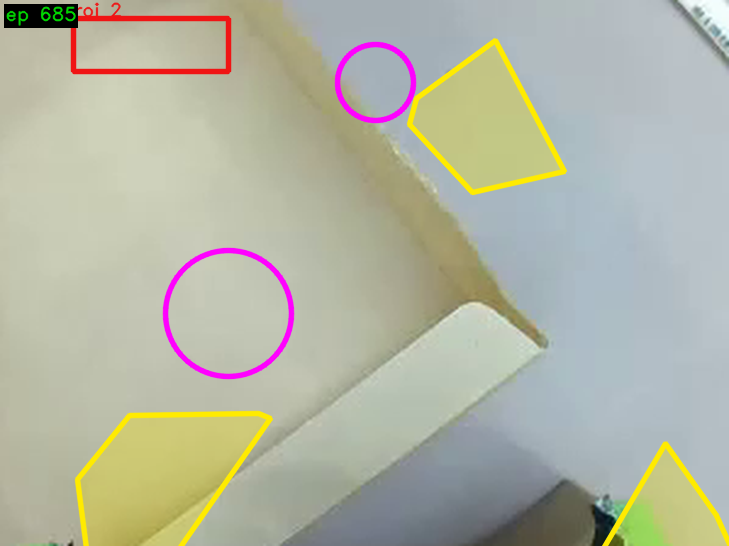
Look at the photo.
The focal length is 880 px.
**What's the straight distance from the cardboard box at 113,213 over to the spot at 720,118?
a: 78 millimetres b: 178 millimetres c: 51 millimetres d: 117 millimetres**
b: 178 millimetres

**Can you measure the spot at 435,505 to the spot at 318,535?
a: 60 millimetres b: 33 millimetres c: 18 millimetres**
b: 33 millimetres

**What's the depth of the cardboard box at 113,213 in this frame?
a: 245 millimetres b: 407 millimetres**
a: 245 millimetres

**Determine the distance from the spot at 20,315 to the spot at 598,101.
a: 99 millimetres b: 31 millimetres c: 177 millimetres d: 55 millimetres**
c: 177 millimetres

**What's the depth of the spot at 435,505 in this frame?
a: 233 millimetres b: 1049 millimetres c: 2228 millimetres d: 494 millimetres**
a: 233 millimetres

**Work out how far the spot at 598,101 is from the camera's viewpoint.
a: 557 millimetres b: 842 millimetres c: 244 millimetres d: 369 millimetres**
c: 244 millimetres

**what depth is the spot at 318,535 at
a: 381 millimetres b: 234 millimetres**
b: 234 millimetres

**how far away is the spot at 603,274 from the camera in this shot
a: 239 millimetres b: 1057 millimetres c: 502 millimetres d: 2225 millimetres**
a: 239 millimetres

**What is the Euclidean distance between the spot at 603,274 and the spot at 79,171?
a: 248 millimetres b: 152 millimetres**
b: 152 millimetres

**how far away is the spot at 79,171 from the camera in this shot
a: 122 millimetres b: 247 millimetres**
b: 247 millimetres

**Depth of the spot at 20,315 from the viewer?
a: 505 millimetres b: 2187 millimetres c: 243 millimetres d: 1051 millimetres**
c: 243 millimetres

